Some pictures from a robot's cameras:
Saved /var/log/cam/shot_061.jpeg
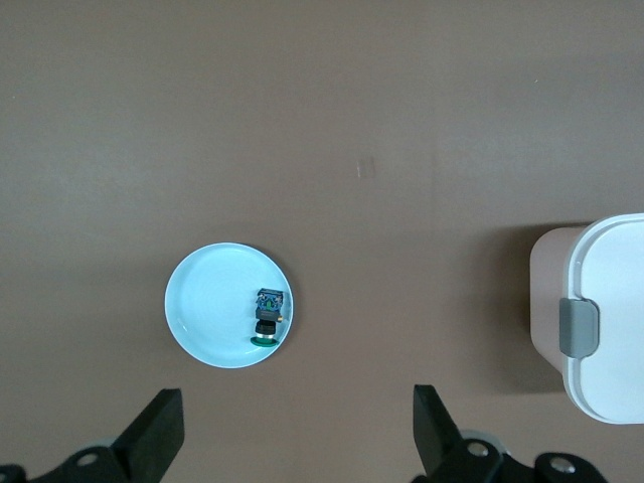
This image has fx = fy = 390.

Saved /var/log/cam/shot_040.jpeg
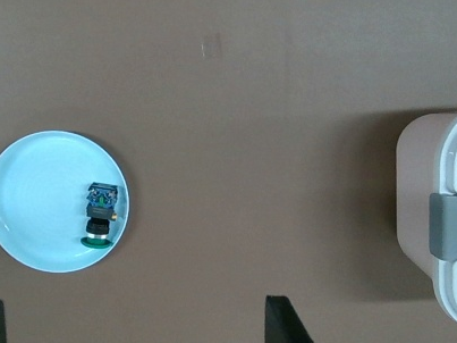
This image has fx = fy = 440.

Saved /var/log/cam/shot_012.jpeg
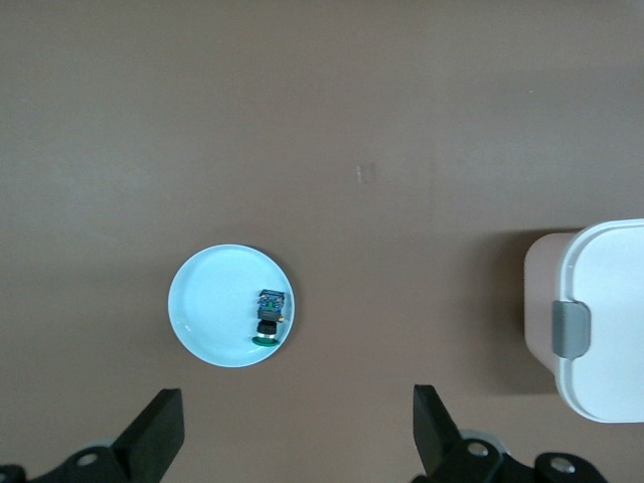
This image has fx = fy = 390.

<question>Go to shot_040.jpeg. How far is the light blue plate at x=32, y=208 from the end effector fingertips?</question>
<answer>44.3 centimetres</answer>
